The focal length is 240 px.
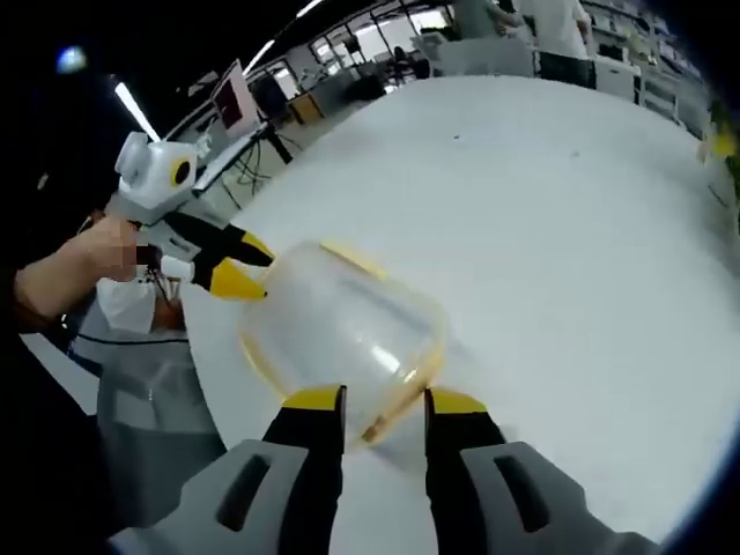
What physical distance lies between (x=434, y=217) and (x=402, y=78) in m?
5.178

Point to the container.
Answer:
(345, 326)

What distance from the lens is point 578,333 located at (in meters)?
0.149

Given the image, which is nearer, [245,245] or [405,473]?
[405,473]

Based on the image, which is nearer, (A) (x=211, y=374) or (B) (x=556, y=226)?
(B) (x=556, y=226)

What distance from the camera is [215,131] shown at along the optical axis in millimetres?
3559

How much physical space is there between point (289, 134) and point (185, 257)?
216.99 inches

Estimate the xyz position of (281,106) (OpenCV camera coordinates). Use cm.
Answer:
(-215.6, -384.8, 407.6)

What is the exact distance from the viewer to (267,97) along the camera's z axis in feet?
12.527

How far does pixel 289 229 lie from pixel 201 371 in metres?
0.284

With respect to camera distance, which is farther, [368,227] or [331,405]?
[368,227]

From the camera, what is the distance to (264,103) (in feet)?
12.703

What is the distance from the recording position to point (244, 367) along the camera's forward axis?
26.5 cm

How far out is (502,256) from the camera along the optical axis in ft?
0.713

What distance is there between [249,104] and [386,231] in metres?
0.620

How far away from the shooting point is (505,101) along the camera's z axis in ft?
1.375

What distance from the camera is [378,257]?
27.8 cm

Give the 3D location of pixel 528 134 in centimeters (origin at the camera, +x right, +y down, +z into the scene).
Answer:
(25.9, -25.6, 31.1)
